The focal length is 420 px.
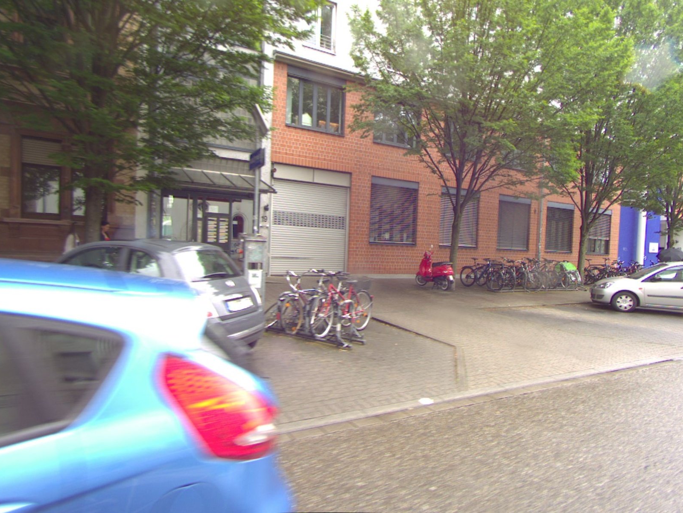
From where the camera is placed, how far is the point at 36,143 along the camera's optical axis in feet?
36.2

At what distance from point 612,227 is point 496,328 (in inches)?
848

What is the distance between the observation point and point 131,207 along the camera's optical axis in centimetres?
1205

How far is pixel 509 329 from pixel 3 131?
41.9 feet

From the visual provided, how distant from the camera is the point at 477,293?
13.0 meters

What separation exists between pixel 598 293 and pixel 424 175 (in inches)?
310

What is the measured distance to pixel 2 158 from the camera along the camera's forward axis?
34.4ft

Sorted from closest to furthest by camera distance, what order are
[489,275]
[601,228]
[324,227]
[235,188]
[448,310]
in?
[448,310] < [235,188] < [489,275] < [324,227] < [601,228]

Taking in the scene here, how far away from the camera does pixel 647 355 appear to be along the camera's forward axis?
702 cm

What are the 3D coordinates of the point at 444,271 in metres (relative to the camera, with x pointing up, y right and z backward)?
(-0.46, 3.20, -13.17)

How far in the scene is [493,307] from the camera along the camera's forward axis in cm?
1110

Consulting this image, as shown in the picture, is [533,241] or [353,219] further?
[533,241]

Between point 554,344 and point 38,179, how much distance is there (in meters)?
18.0

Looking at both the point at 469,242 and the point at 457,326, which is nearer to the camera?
the point at 457,326

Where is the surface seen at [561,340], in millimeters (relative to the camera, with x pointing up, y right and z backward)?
(-1436, 3938, -7610)

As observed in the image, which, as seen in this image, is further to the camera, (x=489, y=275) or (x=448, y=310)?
(x=489, y=275)

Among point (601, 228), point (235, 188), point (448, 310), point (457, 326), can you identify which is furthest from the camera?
point (601, 228)

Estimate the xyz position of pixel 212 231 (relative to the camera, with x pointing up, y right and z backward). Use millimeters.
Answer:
(770, -4172, -13473)

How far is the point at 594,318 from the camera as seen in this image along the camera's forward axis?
410 inches

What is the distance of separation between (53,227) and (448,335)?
10.4m

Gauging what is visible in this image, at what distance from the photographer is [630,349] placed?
7.27 m

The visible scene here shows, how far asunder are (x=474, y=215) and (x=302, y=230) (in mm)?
8602

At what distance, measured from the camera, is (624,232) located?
27578mm
